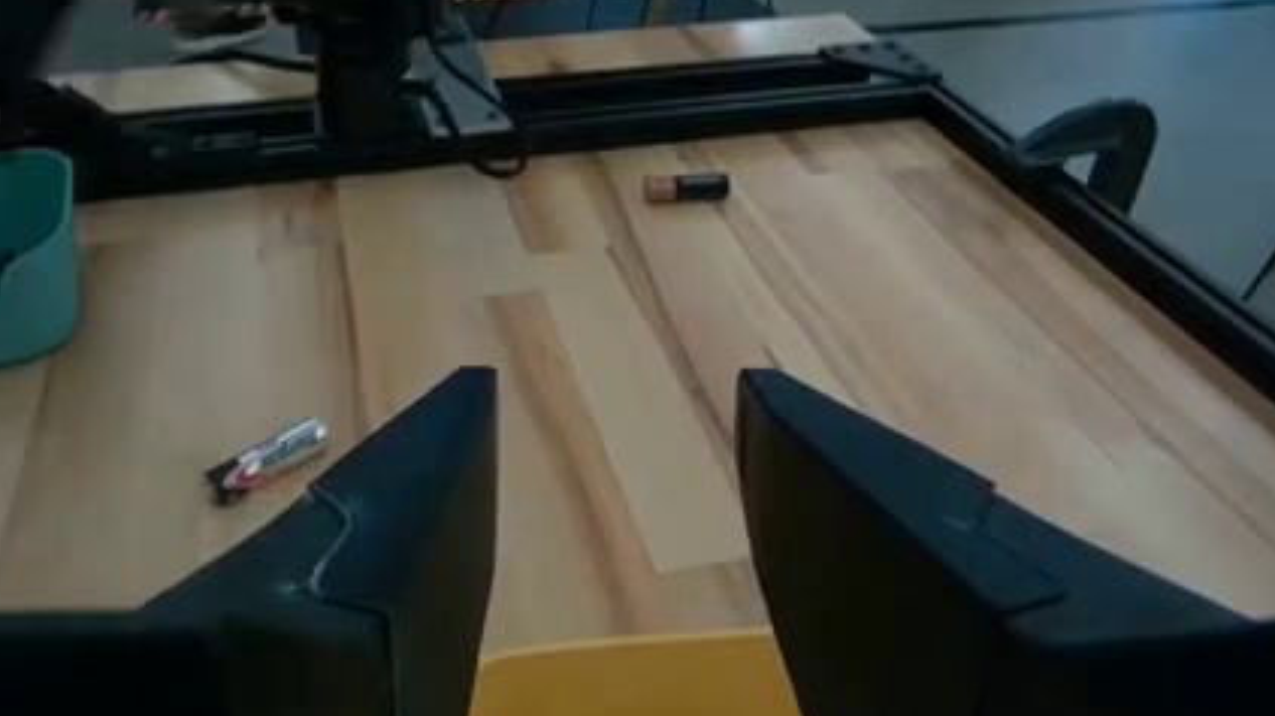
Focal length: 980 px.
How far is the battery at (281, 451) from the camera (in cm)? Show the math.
Physical size ≈ 5.0 cm
Endpoints: (212, 491), (325, 426)
Apparent size = sqrt((325 - 212)^2 + (491 - 426)^2) = 130 px
Depth = focal length * physical size / apparent size = 980 * 5.0 / 130 = 37.7 cm
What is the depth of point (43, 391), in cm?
42.4
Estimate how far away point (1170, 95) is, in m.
2.652
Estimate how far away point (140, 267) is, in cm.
50.2
